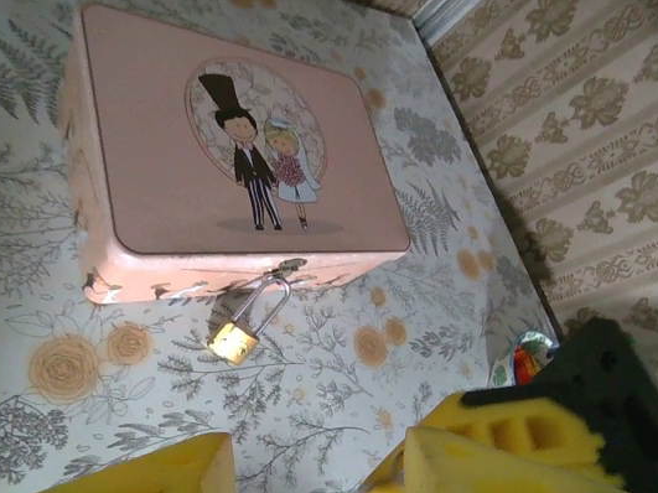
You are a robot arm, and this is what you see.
Q1. Would a 20 centimeters advance of the TCP along its approach vector fall short of the pink box seen at [232, 140]?
(A) Yes
(B) No
A1. (A) Yes

Q2. I'm aiming for the pink box seen at [232, 140]: left or right from here?
(A) left
(B) right
A2. (A) left

Q3. Is moving up or moving down in the wrist cam view what aims the gripper at the pink box seen at [232, 140]?
(A) down
(B) up
A3. (B) up

